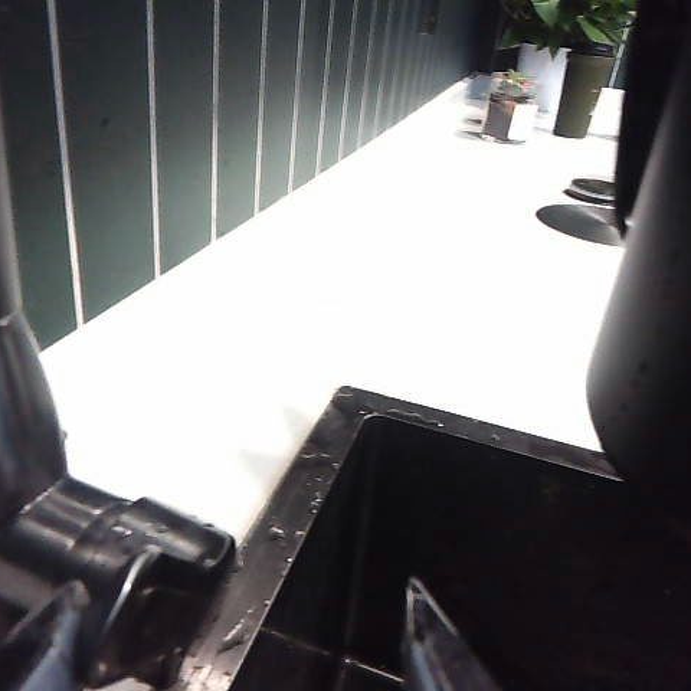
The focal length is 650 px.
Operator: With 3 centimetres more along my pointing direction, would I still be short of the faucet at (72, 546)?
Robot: Yep
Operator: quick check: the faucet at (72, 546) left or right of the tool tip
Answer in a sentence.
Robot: To bring the tool in line with the faucet at (72, 546), nudge it left.
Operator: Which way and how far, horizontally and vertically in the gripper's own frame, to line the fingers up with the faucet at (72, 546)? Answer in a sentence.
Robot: Aligning the claw with the faucet at (72, 546) in the gripper's frame takes 5.5 centimetres left and 5.5 centimetres down.
